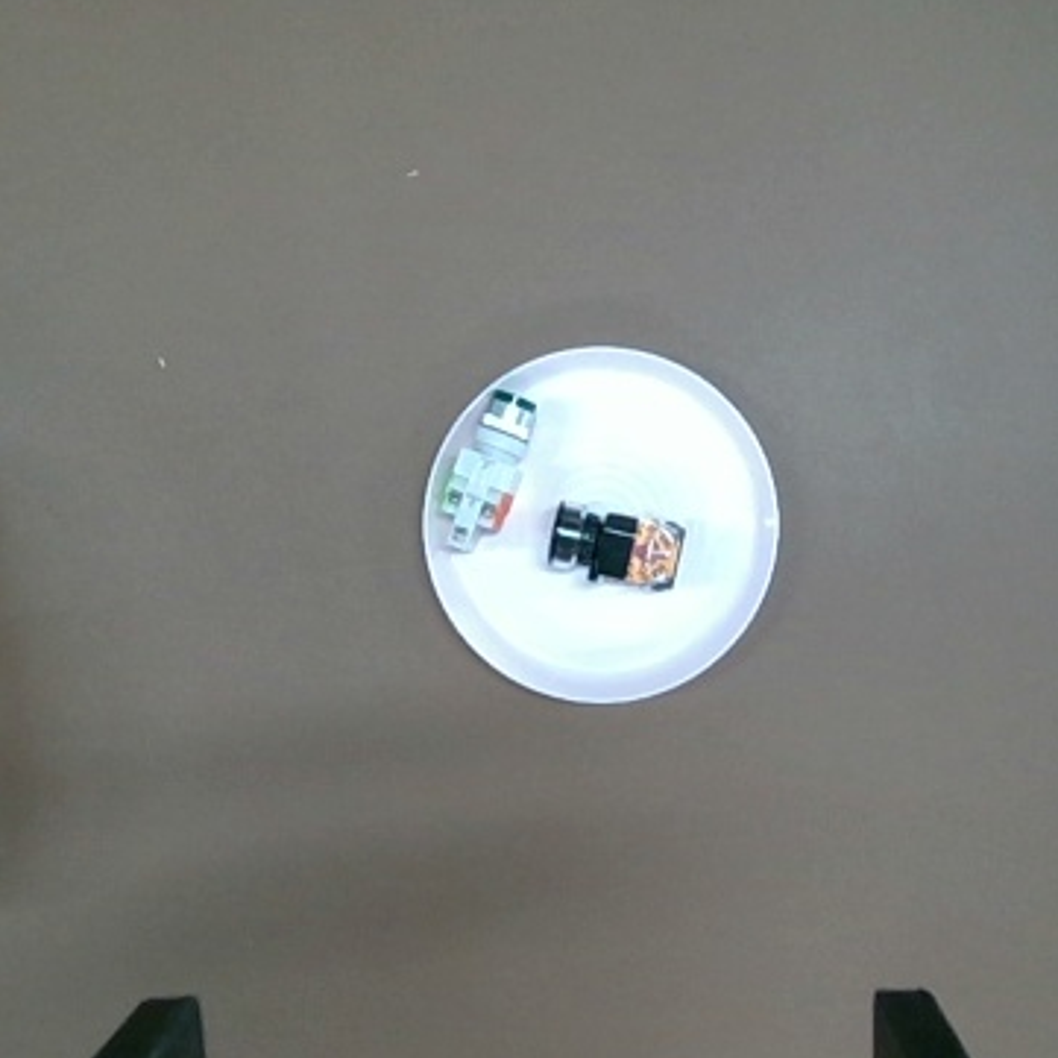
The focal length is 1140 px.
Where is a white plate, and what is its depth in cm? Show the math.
Location: (637, 438)
Endpoints: (423, 524), (778, 524)
Span in the image = 778 - 423 = 355 px
Real span: about 18.5 cm
Distance = focal length * real span / span in the image = 1140 * 18.5 / 355 = 59.4 cm
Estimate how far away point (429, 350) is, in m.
0.60
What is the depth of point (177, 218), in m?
0.60
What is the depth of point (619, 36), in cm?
59.1
